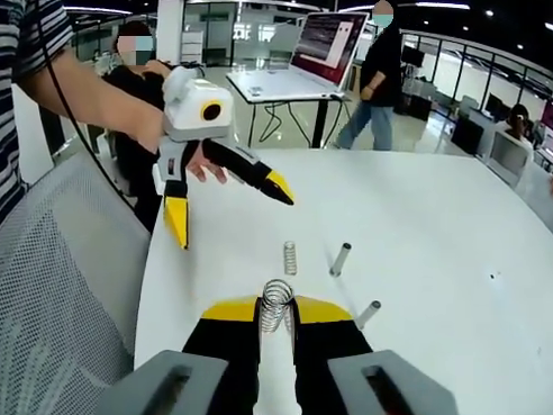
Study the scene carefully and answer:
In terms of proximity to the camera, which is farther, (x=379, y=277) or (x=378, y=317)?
(x=379, y=277)

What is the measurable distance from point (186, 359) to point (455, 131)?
4962mm

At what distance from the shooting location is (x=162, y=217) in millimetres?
391

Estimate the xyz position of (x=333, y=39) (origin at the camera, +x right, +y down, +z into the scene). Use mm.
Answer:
(174, -495, 567)

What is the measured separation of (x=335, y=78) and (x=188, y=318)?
25.51 inches

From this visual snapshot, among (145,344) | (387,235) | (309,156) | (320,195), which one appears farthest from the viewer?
(309,156)

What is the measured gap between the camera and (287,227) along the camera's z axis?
0.406 m

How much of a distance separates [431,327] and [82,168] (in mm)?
521

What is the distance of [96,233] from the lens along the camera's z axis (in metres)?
0.234

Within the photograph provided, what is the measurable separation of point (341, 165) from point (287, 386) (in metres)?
0.538

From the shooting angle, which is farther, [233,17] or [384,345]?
[233,17]

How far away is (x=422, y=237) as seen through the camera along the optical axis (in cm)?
41.9

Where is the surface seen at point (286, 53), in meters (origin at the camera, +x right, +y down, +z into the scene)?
(0.238, -3.364, 4.441)

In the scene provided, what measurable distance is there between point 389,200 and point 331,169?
16.9 cm

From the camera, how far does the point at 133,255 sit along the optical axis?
0.299 meters

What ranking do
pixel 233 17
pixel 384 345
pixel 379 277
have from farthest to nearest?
pixel 233 17, pixel 379 277, pixel 384 345

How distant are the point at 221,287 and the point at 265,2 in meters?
5.807

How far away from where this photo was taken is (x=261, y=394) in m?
0.188

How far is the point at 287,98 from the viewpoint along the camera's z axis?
556 millimetres

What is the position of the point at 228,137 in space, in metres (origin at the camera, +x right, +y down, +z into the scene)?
(-0.062, -0.091, 0.297)

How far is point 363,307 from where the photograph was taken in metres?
0.287

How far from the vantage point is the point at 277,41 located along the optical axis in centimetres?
432.8

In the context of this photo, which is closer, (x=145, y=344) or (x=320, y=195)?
(x=145, y=344)
